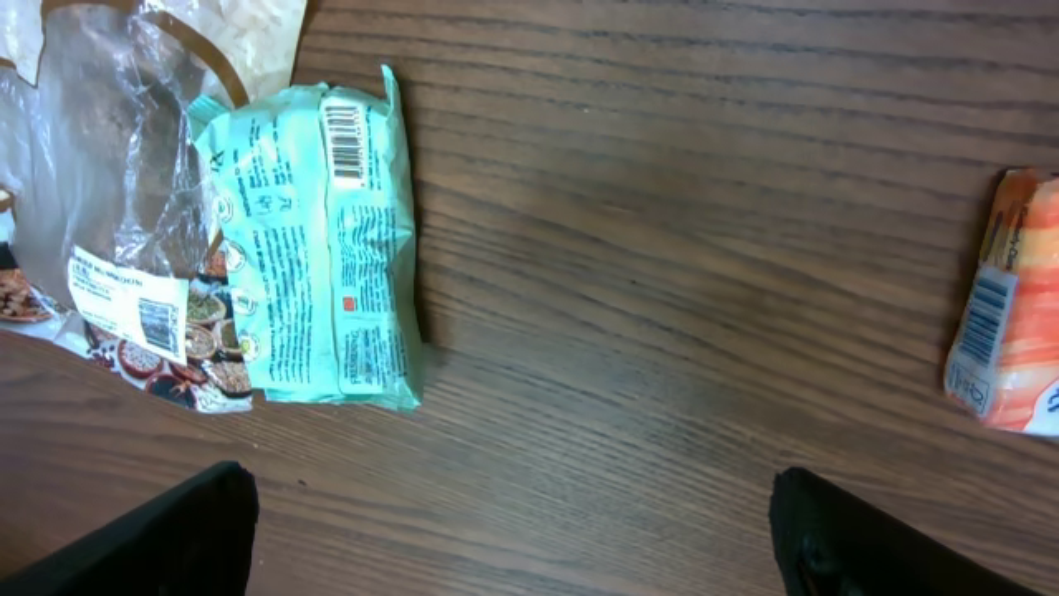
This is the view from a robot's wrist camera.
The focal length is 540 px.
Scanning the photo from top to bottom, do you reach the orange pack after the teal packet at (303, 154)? yes
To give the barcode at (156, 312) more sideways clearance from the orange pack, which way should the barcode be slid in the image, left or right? left
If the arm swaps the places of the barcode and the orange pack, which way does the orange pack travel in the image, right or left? left
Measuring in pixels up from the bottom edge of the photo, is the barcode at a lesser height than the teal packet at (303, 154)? yes
